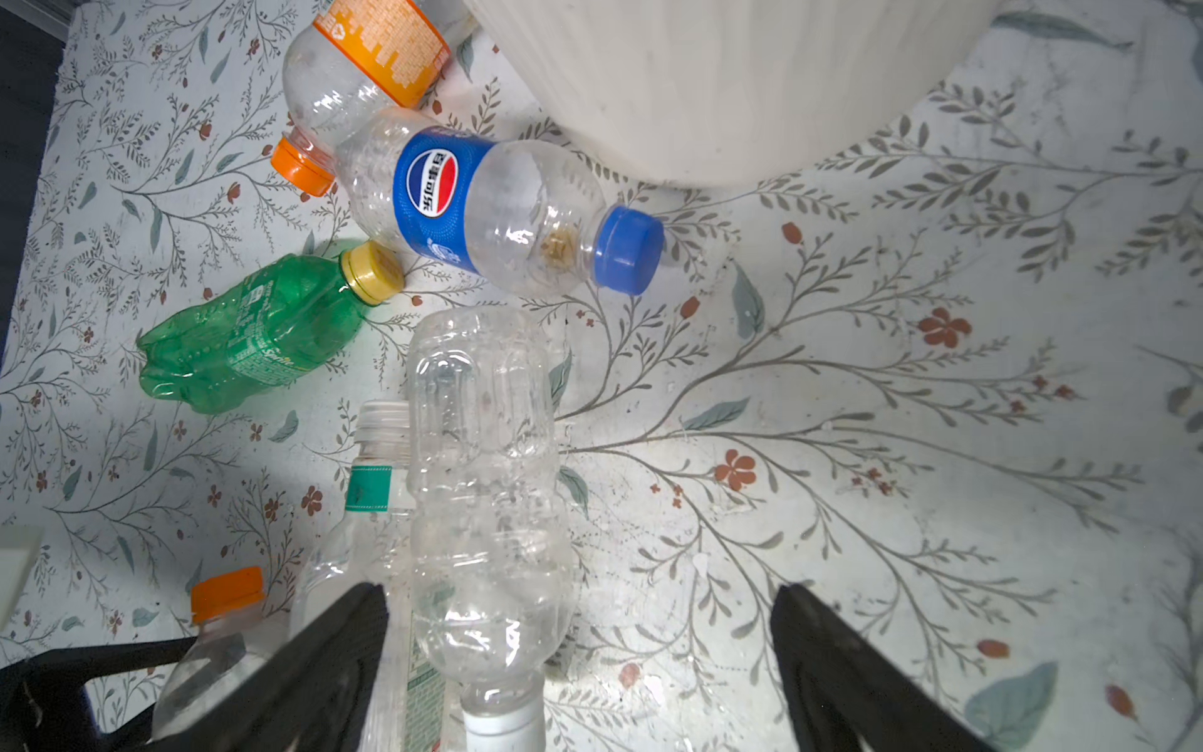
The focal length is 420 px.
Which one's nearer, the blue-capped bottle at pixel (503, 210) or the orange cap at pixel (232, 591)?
the blue-capped bottle
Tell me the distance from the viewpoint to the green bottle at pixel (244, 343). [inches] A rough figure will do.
about 9 inches
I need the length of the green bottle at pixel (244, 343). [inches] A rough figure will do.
about 6 inches
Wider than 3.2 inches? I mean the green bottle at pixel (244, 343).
no
